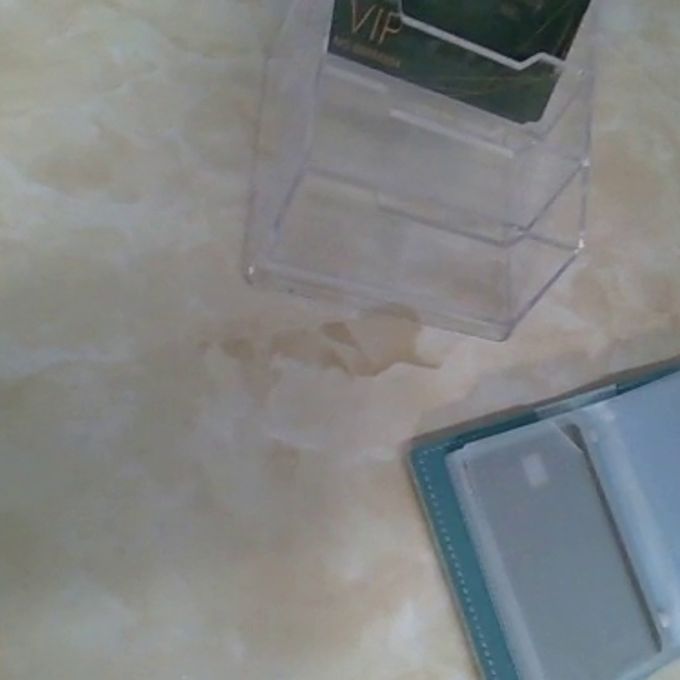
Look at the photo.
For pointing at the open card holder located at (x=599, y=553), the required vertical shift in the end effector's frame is down.
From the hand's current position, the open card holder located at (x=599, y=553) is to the right.
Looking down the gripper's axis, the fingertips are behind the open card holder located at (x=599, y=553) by 130 millimeters.
